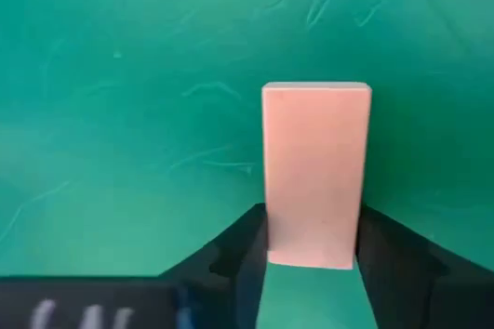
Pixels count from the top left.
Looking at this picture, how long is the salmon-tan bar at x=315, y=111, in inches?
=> 2.3 in
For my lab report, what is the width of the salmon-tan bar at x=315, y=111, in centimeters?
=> 2.9 cm
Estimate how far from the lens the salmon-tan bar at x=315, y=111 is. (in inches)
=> 3.3 in
